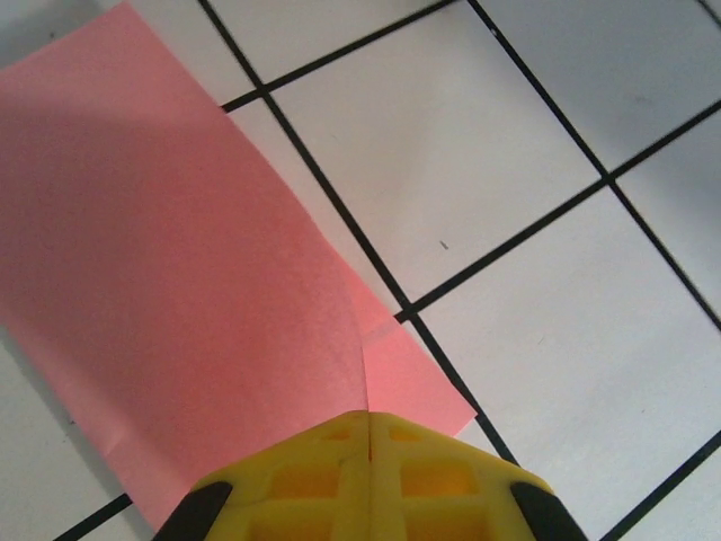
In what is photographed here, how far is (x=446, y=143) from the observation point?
174 mm

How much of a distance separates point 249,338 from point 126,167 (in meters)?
0.075

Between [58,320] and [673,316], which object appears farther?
[673,316]

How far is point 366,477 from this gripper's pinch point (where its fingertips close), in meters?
0.028

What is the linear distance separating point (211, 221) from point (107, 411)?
0.070 m

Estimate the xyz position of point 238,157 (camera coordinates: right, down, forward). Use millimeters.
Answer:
(-44, -42, 162)

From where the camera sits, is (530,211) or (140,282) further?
(530,211)

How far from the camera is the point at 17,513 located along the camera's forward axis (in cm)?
13.0

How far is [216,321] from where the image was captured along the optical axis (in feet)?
0.488

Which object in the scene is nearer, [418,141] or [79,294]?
[79,294]

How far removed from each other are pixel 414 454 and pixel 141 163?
139 mm

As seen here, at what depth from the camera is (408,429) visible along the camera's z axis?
3.21 inches

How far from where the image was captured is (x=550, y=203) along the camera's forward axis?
17.3 centimetres

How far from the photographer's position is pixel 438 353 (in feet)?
0.510

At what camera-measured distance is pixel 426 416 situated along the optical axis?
0.493 feet

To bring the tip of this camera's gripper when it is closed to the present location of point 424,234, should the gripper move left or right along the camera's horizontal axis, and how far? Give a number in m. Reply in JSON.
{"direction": "right", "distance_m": 0.023}

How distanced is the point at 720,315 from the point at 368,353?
0.139m

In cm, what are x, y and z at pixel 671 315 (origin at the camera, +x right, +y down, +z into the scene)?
(12.0, 1.6, 16.9)

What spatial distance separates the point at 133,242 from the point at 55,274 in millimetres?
26

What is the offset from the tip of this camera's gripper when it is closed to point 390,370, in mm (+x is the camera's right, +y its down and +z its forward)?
(9, -1, 58)

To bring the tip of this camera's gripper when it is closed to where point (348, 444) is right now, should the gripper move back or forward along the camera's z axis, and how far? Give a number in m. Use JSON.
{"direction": "back", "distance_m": 0.017}

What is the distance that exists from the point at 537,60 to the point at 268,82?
0.113 meters

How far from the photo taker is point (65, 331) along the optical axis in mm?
142

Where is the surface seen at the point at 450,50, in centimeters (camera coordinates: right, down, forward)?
(3.8, -9.2, 18.3)

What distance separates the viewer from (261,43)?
17.4cm
